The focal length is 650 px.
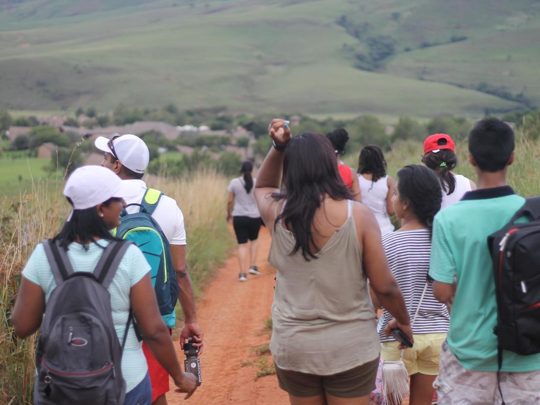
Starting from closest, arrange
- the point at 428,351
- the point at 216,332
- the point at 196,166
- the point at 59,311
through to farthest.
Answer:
the point at 59,311
the point at 428,351
the point at 216,332
the point at 196,166

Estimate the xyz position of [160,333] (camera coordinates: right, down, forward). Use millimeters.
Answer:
(-502, 598, 2984)

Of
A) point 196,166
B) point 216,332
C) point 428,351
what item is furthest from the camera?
point 196,166

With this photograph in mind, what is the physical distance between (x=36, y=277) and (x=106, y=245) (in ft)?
1.10

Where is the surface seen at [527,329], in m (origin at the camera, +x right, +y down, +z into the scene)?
(1.09, 0.54, 2.74)

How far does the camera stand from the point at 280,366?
125 inches

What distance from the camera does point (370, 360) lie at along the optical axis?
312 cm

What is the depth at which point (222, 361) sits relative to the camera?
7239 mm

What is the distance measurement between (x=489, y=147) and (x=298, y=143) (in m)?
0.89

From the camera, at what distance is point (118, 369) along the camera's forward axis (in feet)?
9.28

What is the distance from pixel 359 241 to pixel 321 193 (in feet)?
0.94

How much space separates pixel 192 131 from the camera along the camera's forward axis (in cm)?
5383

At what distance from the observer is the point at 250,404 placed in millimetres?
5779

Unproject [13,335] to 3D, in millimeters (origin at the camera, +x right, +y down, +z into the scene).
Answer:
(-1934, 1003, 4946)

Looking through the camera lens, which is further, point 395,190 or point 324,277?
point 395,190

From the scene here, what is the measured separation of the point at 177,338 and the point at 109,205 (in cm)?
551

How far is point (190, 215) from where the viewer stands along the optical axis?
13.7m

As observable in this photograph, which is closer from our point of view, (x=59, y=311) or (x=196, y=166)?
(x=59, y=311)

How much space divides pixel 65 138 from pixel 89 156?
2.31 meters

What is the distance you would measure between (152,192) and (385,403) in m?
1.88

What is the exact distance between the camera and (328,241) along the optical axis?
302cm

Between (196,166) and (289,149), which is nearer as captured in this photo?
(289,149)

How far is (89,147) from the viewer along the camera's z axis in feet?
93.9
